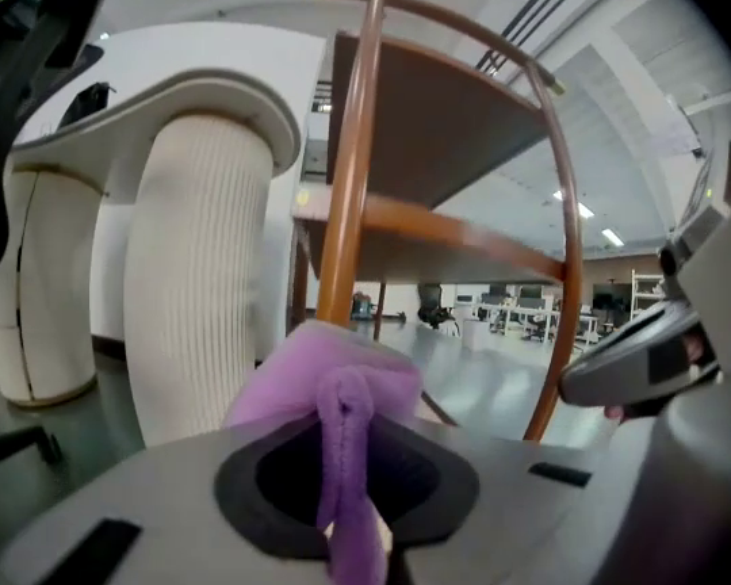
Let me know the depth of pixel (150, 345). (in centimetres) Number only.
21.4
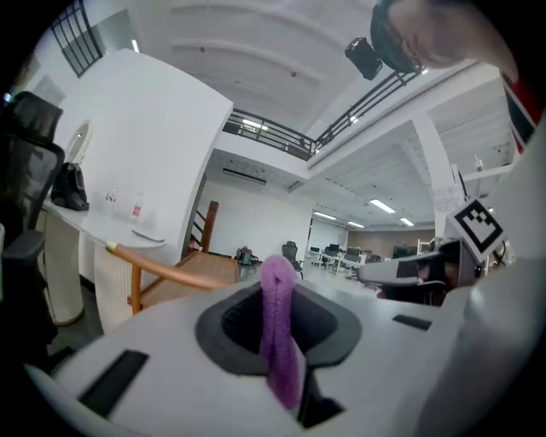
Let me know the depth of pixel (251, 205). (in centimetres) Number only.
355.1
